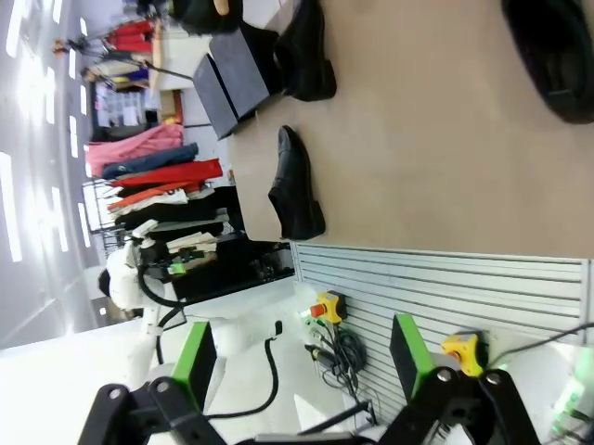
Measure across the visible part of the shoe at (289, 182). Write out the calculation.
Actual span ≈ 25.3 cm
Endpoints: (278, 137), (304, 239)
Span in the image = √((304 - 278)² + (239 - 137)²) = 105 px
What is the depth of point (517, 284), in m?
0.493
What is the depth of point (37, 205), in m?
3.399
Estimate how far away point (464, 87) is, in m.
0.378
